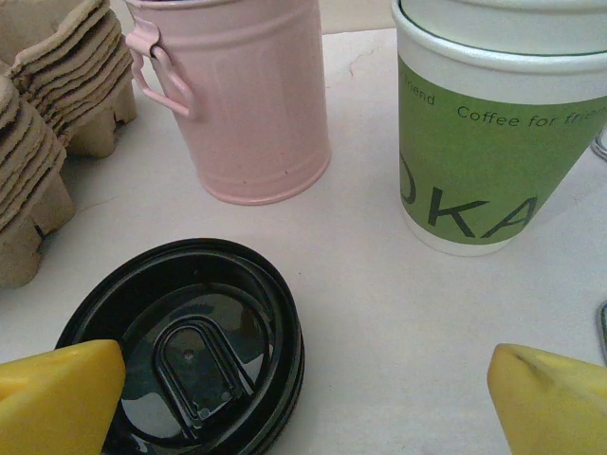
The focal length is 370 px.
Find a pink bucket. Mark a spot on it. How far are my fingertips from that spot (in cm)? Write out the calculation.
Where the fingertips would meet: at (307, 360), depth ≈ 9.4 cm
Pink bucket: at (237, 63), depth ≈ 15.9 cm
Forward = object depth - fingertip depth = 15.9 - 9.4 = 6.5 cm
Right of the fingertips ≈ -2.9 cm
Down from the fingertips ≈ -10.4 cm
Total distance = sqrt(forward^2 + right^2 + down^2) = sqrt(6.5^2 + (-2.9)^2 + (-10.4)^2) = 12.6 cm
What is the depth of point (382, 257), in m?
0.194
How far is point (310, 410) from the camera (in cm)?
15.1
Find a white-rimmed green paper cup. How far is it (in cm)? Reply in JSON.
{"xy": [496, 123], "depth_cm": 11.9}
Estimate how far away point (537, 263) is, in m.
0.181
